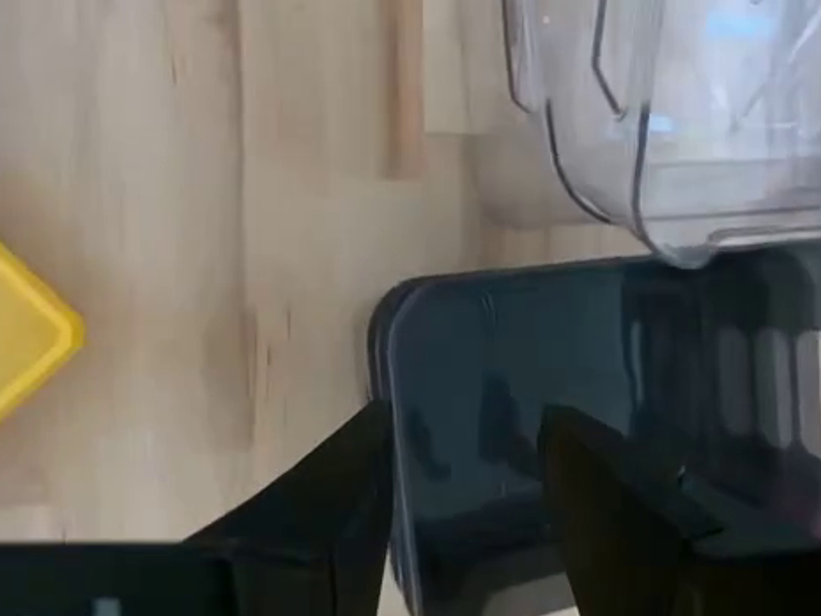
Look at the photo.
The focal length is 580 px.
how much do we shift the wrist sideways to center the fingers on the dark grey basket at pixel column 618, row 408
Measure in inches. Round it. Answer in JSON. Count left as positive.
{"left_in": -4}
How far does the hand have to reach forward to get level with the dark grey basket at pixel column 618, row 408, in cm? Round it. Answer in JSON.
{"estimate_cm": 19}
